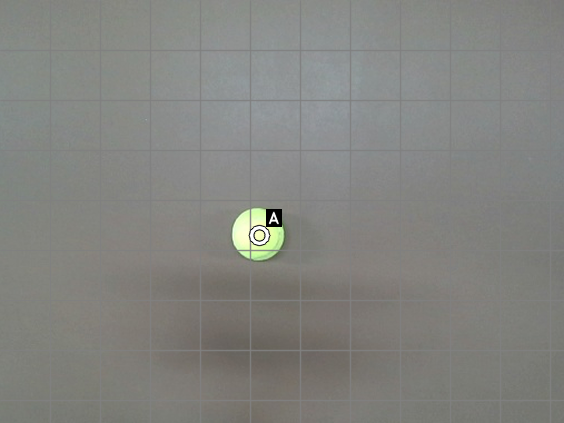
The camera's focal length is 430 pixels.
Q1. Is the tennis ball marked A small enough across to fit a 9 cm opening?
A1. Yep.

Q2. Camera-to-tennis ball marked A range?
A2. 52.6 cm.

